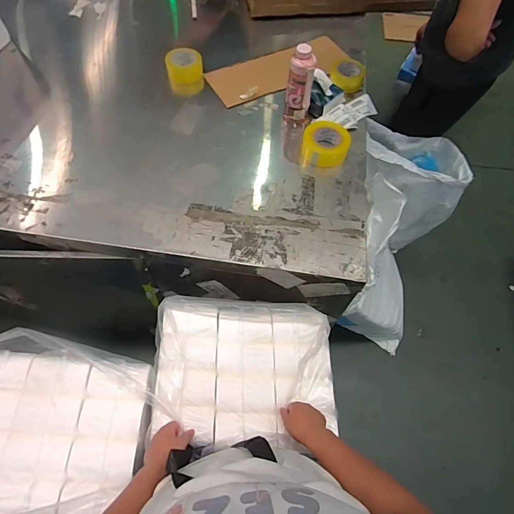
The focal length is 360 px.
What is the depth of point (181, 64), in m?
1.156
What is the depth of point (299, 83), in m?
0.985
